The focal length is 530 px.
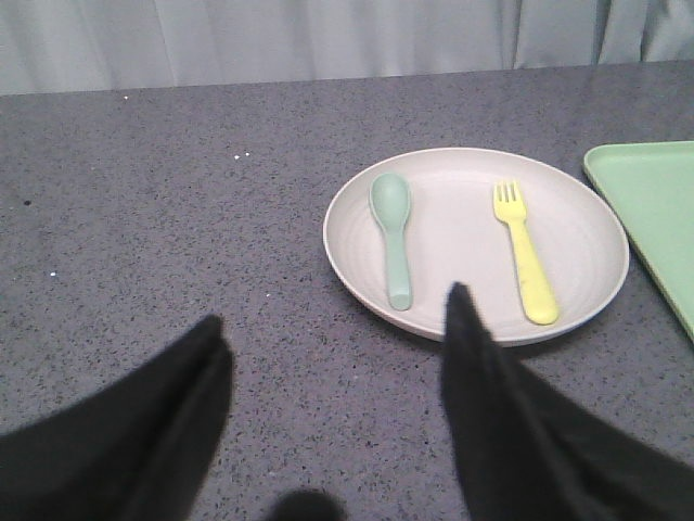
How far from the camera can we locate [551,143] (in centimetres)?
55.0

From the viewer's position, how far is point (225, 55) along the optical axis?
0.677 meters

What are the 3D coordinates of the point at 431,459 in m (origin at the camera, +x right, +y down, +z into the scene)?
(0.047, 0.125, 0.300)

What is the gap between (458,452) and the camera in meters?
0.107

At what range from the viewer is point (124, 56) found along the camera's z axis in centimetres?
67.5

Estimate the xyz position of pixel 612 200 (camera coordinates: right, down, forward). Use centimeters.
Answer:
(22.7, -3.1, 46.0)

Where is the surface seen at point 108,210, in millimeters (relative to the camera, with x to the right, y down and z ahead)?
(-223, -25, 500)

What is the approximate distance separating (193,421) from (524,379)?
5.6 cm

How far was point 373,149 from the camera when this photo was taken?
0.560m

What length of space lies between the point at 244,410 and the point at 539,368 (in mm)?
190

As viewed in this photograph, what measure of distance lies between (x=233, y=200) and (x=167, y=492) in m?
0.432

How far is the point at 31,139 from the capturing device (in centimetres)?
61.2

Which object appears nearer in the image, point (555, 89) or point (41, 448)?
point (41, 448)

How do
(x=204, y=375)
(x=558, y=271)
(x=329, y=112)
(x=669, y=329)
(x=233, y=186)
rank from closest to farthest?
(x=204, y=375) < (x=669, y=329) < (x=558, y=271) < (x=233, y=186) < (x=329, y=112)

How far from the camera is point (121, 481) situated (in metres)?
0.072

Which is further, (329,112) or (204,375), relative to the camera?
(329,112)

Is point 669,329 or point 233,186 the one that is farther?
point 233,186

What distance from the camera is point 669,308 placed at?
0.377 metres

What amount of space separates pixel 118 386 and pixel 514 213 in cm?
40.4

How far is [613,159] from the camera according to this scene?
0.516 meters

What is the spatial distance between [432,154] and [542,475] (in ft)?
1.421

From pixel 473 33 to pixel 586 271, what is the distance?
393mm

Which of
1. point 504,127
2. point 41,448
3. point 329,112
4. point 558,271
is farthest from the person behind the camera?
point 329,112
